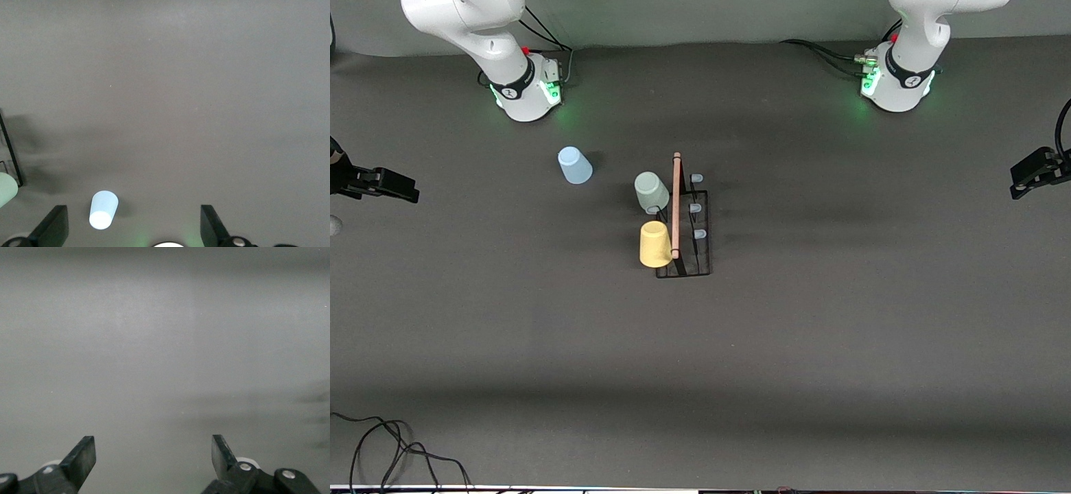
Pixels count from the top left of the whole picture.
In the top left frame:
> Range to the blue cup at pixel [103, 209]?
58.1 centimetres
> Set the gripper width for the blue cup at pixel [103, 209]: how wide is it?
6.7 centimetres
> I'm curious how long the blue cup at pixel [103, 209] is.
10.4 centimetres
